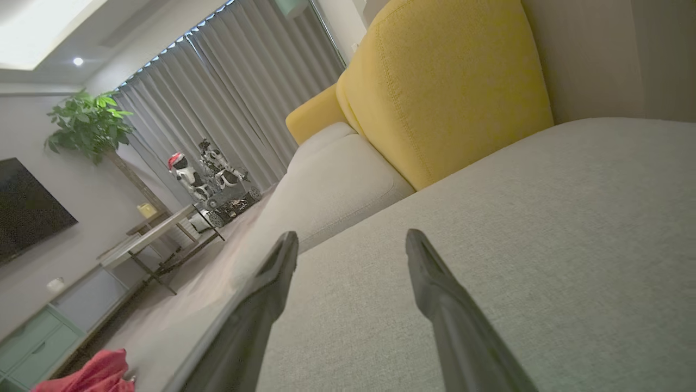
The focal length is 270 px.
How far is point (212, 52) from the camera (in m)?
3.23
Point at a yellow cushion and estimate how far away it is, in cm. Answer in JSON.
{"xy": [443, 97], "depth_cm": 50.9}
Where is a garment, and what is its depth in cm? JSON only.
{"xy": [98, 377], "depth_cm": 40.0}
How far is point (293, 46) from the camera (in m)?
3.26
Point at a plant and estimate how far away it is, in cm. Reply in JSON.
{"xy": [93, 131], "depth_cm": 266.6}
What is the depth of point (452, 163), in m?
0.56
